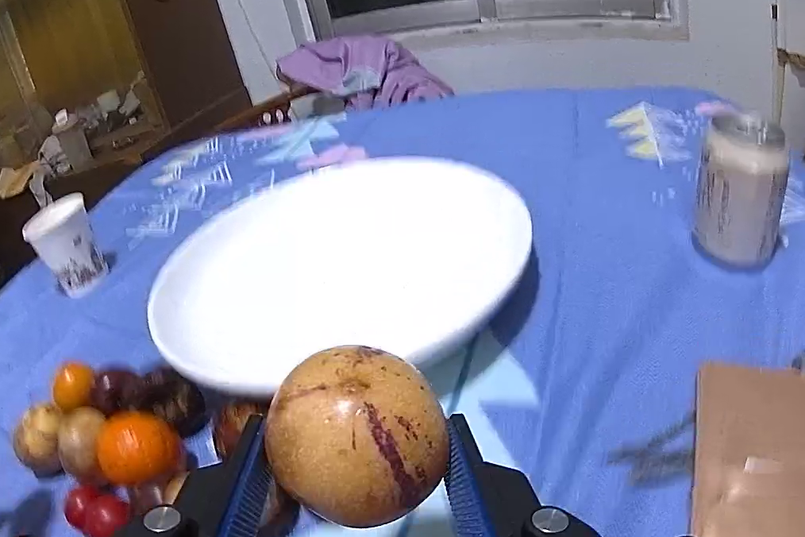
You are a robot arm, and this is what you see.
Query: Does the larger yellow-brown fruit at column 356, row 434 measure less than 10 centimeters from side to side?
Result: yes
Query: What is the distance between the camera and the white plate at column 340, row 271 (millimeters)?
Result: 343 millimeters
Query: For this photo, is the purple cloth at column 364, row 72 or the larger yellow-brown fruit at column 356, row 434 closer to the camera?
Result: the larger yellow-brown fruit
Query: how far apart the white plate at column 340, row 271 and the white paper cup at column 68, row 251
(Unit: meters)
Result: 0.276 meters
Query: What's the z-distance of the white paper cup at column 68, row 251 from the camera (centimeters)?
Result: 41.0 centimeters
